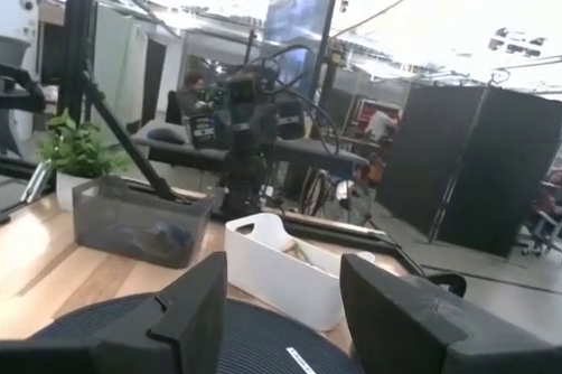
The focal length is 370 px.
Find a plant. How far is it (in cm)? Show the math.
Location: (74, 150)
Edges: (50, 134), (116, 169)
Size in pixels = √((116 - 50)² + (169 - 134)²) = 75 px
True size ≈ 11.9 cm
Depth = focal length · true size / size in pixels = 370 · 11.9 / 75 = 58.7 cm
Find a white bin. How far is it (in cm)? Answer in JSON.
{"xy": [292, 284], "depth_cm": 46.4}
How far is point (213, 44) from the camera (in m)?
4.007
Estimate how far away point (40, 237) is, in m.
0.527
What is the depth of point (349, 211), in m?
3.580
